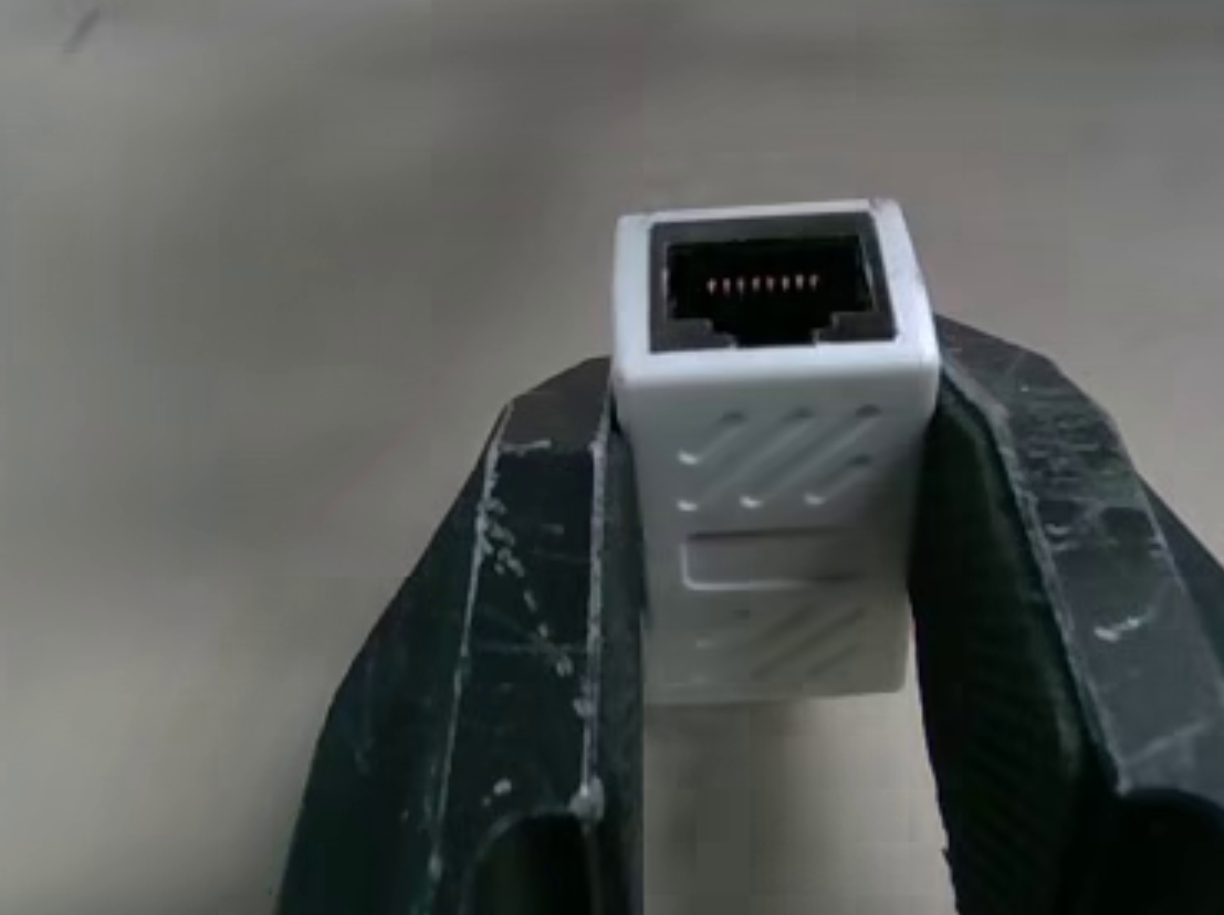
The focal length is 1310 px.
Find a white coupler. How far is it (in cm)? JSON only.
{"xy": [774, 412], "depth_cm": 8.3}
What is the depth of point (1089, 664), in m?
0.06
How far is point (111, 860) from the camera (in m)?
0.09
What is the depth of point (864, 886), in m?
0.09
